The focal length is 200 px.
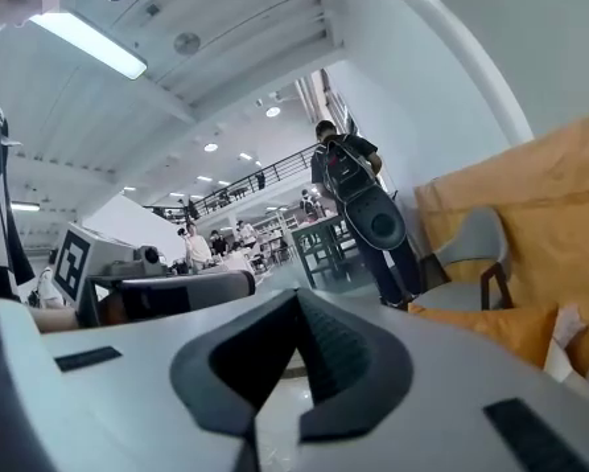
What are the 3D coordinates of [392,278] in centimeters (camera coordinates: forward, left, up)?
(157.1, -80.4, -37.0)

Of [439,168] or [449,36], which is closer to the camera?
[449,36]

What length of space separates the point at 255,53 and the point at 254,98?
20.55 inches

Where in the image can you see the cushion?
(509, 332)

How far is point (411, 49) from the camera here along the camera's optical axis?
0.742m

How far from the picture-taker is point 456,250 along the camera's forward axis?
99.2cm

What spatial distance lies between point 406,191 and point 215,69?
245.6cm

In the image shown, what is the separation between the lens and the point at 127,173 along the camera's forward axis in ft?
7.849

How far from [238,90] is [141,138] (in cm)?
156.2

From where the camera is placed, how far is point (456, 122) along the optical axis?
0.783 metres

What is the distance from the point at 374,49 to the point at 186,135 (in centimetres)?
230.2

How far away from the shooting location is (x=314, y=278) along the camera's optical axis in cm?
289.4

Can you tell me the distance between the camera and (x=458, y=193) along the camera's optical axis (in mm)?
1017

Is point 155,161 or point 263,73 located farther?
point 155,161

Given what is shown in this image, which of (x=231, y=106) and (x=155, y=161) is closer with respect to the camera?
(x=231, y=106)

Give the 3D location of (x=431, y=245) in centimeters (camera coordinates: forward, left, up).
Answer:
(172.0, -130.6, -13.5)

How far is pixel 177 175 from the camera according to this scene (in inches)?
158.29

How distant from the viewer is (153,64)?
1150 mm
